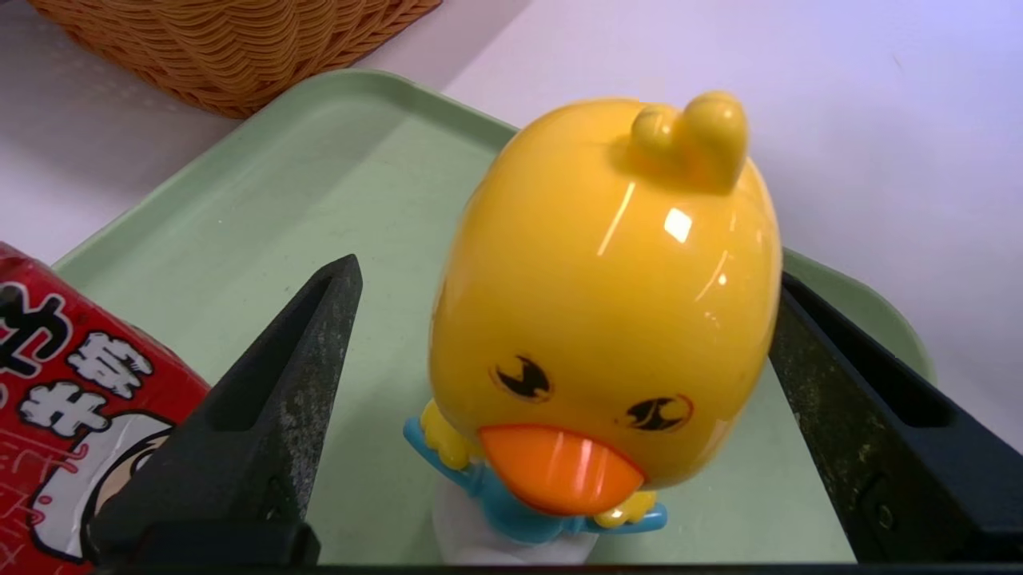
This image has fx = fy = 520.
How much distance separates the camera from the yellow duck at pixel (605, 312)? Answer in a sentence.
The yellow duck at pixel (605, 312) sits 56 mm from the camera.

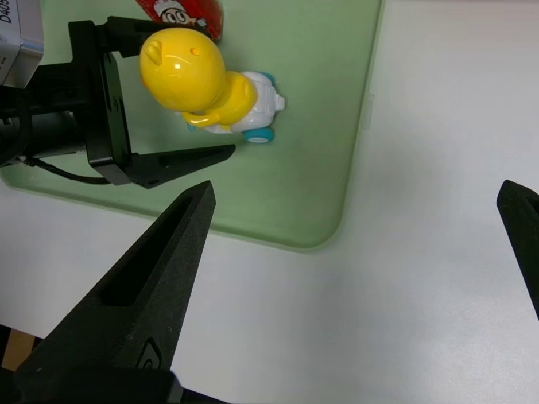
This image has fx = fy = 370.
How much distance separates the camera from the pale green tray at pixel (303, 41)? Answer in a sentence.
The pale green tray at pixel (303, 41) sits 331 mm from the camera.

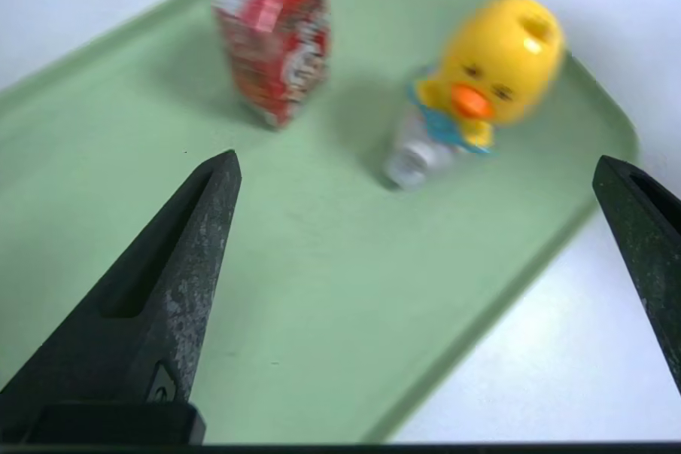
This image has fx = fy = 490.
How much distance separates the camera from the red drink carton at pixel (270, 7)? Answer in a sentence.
The red drink carton at pixel (270, 7) sits 209 mm from the camera.

